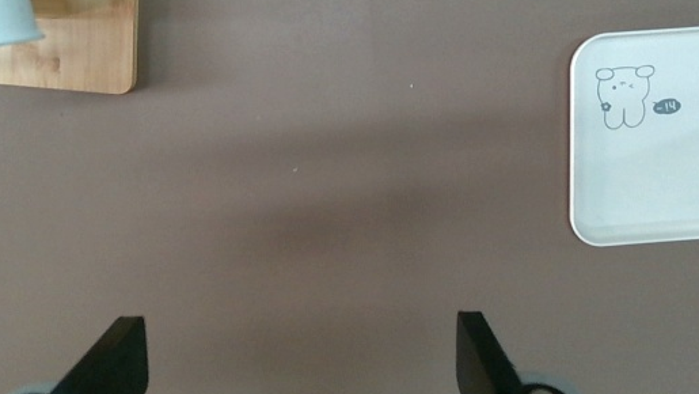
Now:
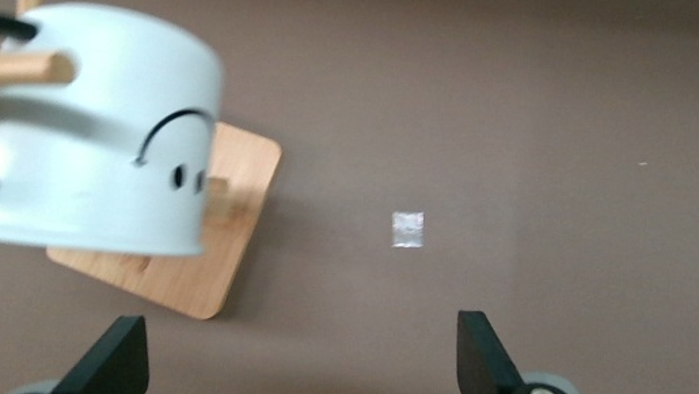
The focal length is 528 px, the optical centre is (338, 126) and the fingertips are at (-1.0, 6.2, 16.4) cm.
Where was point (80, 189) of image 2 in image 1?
out of view
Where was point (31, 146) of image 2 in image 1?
out of view
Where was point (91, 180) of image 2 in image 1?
out of view
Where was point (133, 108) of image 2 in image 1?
out of view
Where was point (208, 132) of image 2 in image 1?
out of view
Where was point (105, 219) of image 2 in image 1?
out of view
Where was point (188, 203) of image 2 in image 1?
[6, 1]
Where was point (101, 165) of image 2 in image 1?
out of view
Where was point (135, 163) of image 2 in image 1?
out of view
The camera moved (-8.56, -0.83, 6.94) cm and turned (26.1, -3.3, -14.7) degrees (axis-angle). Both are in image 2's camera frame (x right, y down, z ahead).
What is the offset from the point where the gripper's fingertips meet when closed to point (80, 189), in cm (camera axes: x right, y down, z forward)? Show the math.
Match in image 1: out of view, so can't triangulate
Depth ≈ 17.8 cm
Right of the camera = (x - centre x) · depth / focal length = (80 - 338) · 17.8 / 528 = -8.7 cm
Down from the camera = (y - centre y) · depth / focal length = (189 - 126) · 17.8 / 528 = 2.1 cm
From the fingertips = (right, down, depth) - fingertips = (-8.7, 2.1, 17.8) - (-1.0, 6.2, 16.4) = (-7.7, -4.1, 1.4) cm
Between the fingers? no
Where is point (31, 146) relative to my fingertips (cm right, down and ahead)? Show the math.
Match in image 1: out of view, so can't triangulate
Depth ≈ 17.8 cm
Right of the camera = (x - centre x) · depth / focal length = (31 - 338) · 17.8 / 528 = -10.3 cm
Down from the camera = (y - centre y) · depth / focal length = (146 - 126) · 17.8 / 528 = 0.7 cm
From the fingertips = (right, down, depth) - fingertips = (-10.3, 0.7, 17.8) - (-1.0, 6.2, 16.4) = (-9.3, -5.5, 1.4) cm
Between the fingers? no
